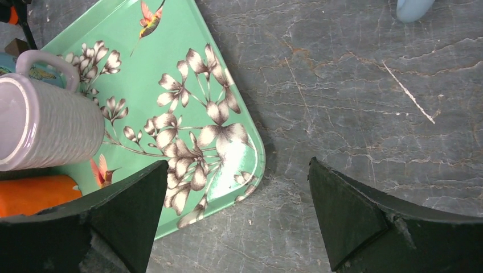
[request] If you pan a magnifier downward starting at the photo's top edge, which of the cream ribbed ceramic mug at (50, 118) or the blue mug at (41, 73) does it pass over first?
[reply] the blue mug
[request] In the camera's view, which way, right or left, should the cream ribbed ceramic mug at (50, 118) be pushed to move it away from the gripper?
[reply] left
